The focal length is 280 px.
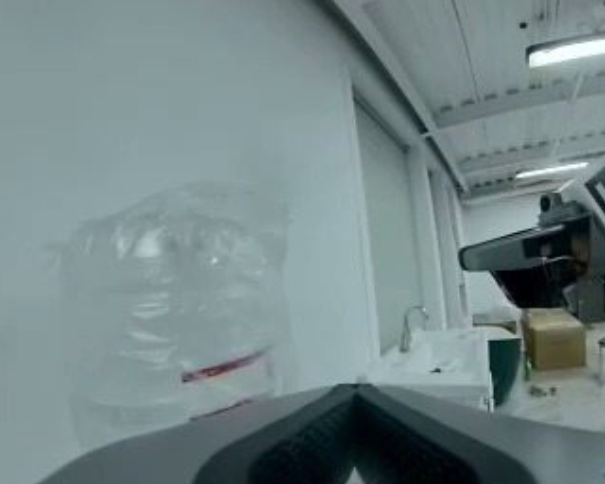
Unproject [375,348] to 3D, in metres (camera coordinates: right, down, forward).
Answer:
(0.359, 0.550, 1.356)

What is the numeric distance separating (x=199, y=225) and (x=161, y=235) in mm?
41

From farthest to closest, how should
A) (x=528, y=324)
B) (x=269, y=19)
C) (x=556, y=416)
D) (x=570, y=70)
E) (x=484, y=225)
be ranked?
(x=484, y=225)
(x=528, y=324)
(x=570, y=70)
(x=556, y=416)
(x=269, y=19)

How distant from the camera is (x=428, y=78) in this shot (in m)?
2.278

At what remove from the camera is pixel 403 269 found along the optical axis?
7.715ft

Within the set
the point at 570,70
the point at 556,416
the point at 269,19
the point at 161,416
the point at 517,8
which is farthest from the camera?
the point at 570,70

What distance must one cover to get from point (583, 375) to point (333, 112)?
3.421 metres

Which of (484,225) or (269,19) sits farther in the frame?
(484,225)

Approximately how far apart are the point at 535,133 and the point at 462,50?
2183mm

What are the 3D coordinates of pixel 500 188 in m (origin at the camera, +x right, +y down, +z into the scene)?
(3.679, -1.022, 4.449)

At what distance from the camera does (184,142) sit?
668 mm

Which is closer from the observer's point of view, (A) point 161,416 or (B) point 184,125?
(A) point 161,416

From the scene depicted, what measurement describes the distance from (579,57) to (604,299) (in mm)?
2291

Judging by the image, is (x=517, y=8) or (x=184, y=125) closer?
(x=184, y=125)

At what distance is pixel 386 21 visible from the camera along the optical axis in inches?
65.84

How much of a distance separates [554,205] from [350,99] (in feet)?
4.793

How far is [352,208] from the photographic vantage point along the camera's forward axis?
1.330 m

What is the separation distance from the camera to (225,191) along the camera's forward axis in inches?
12.93

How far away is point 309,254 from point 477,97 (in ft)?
9.307

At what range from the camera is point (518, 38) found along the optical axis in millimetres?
1546

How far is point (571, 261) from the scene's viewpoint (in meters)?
0.202

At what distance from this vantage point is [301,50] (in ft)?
3.665

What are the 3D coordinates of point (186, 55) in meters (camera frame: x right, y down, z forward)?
(-0.328, -0.495, 0.669)
